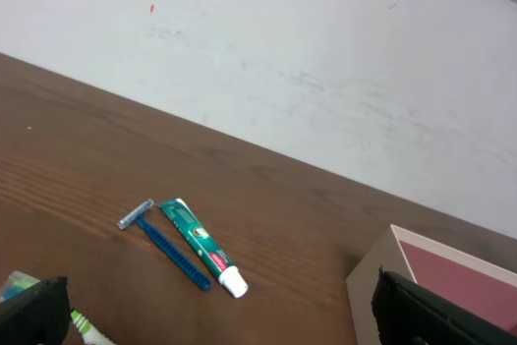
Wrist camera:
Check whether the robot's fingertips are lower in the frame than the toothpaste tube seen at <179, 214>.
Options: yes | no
yes
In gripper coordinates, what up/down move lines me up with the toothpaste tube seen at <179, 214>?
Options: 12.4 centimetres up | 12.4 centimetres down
12.4 centimetres down
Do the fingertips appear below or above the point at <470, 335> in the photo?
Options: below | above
above
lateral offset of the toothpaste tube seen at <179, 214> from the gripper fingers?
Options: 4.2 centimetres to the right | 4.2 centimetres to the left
4.2 centimetres to the left
